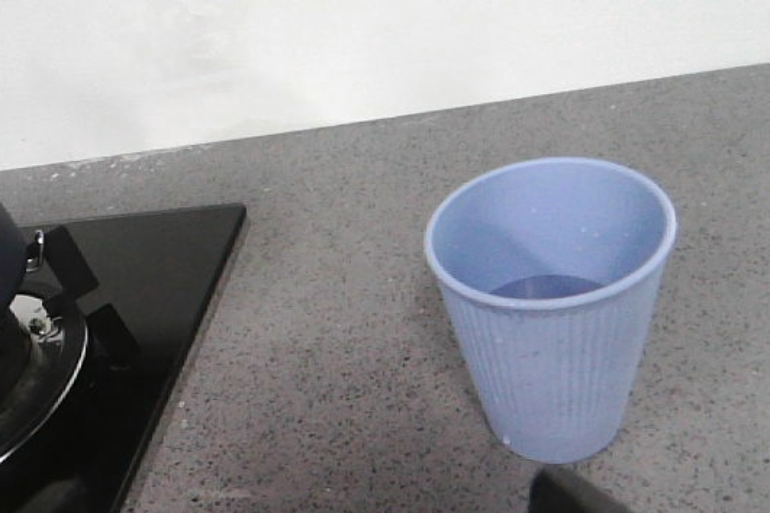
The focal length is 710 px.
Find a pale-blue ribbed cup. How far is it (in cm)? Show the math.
Position in the image: (572, 235)
Edges: (493, 431), (573, 158)
Span in pixels = sqrt((573 - 493)^2 + (431 - 158)^2) = 284 px
Real span ≈ 11.5 cm
Depth = focal length * real span / span in pixels = 710 * 11.5 / 284 = 28.8 cm
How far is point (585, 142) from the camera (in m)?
0.446
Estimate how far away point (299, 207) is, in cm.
48.3
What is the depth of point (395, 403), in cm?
34.4
